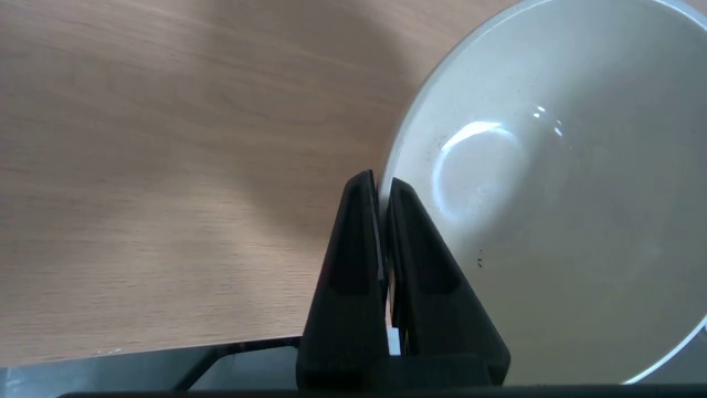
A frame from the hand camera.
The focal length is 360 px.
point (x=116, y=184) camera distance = 5.4 in
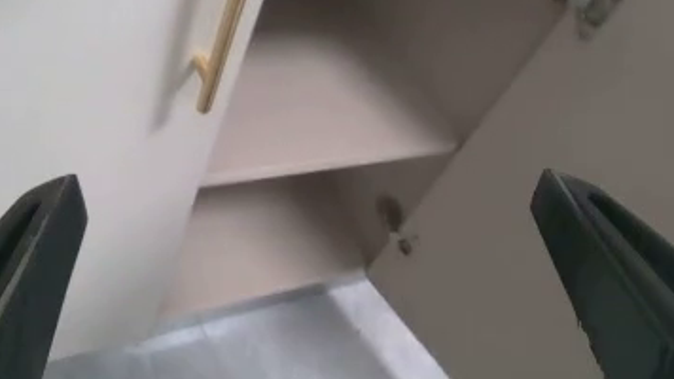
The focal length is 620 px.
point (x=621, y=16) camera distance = 25.7 in
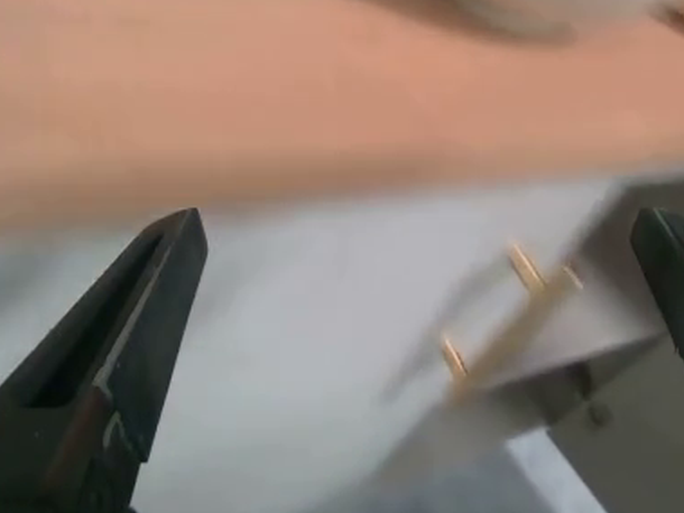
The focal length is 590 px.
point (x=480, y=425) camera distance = 31.4 in
